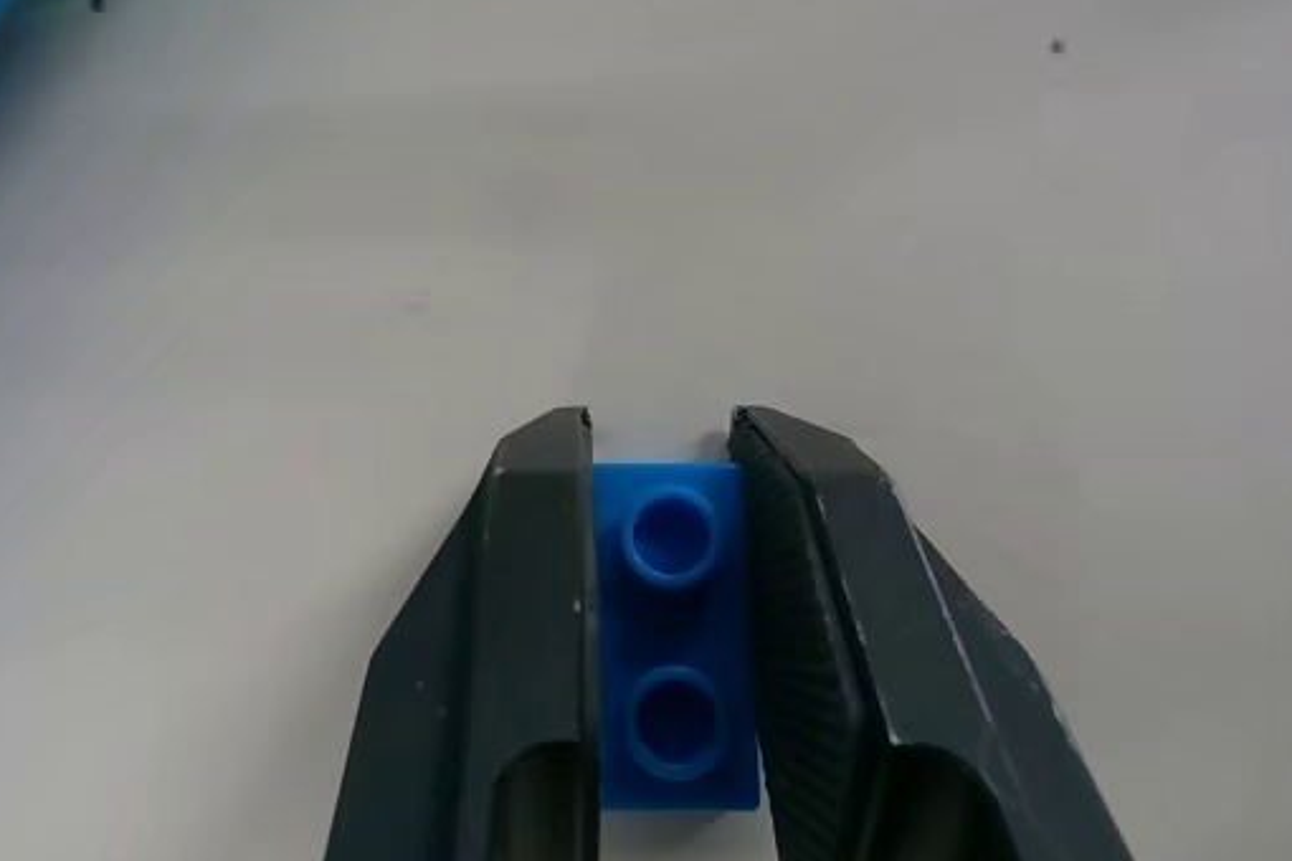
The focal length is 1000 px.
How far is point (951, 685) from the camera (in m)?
0.062
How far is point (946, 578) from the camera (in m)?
0.069
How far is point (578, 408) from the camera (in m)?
0.100
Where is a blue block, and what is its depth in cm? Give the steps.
Location: (675, 641)
Opposite edges: (672, 461), (681, 810)
Apparent size = sqrt((681 - 672)^2 + (810 - 461)^2) = 349 px
Physical size: about 3.0 cm
Depth = focal length * physical size / apparent size = 1000 * 3.0 / 349 = 8.6 cm
